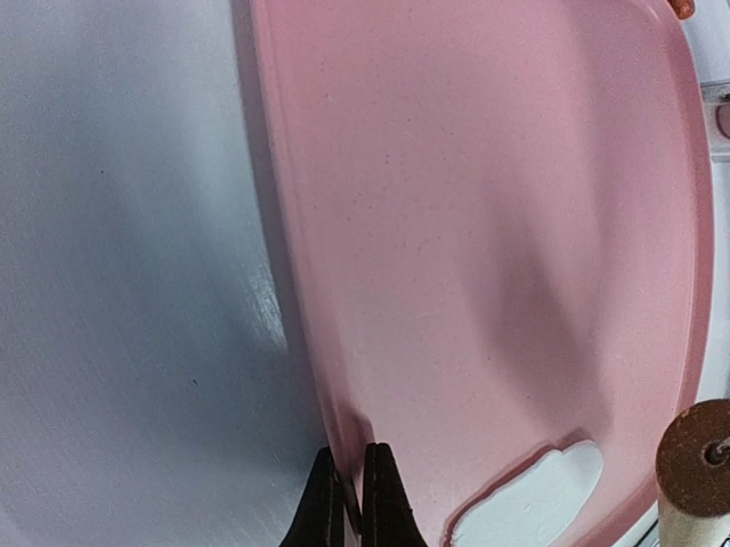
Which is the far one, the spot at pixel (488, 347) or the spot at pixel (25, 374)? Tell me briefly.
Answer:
The spot at pixel (488, 347) is the farther one.
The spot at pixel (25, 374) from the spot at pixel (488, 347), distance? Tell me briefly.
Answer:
I get 124 mm.
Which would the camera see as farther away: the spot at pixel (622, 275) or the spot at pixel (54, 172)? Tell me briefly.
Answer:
The farther one is the spot at pixel (622, 275).
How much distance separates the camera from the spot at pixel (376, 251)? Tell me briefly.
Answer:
Looks like 92 mm.
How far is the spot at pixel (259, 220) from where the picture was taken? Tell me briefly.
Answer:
It's roughly 81 mm from the lens.
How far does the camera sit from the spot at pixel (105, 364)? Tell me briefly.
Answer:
I'd estimate 73 mm.
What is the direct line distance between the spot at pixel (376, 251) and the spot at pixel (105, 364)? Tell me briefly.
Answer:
About 69 mm, straight-line.
